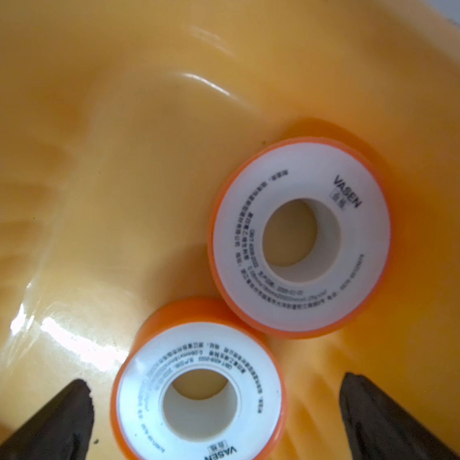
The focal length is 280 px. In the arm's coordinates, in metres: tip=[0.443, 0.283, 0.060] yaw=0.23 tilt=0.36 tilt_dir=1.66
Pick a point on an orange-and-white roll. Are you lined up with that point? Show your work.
Orange-and-white roll: pixel (195, 443)
Where the gripper would land: (218, 363)
Offset right in the picture ≈ -0.010 m
Offset up in the picture ≈ -0.034 m
Picture right, in the arm's axes = (cos(yaw), sin(yaw)) = (cos(0.23), sin(0.23)) = (0.974, 0.228)
Picture up, in the arm's axes = (-sin(yaw), cos(yaw)) = (-0.228, 0.974)
Move = offset right · picture right + offset up · picture up = -0.010 · (0.974, 0.228) + (-0.034) · (-0.228, 0.974) = (-0.002, -0.035) m
Goal = tip + move = (0.443, 0.283) + (-0.002, -0.035) = (0.441, 0.248) m
Length of the move = √((-0.002)² + (-0.035)²) = 0.035 m
Lined up (within 0.02 m)? 0.035 ≥ 0.02, so no
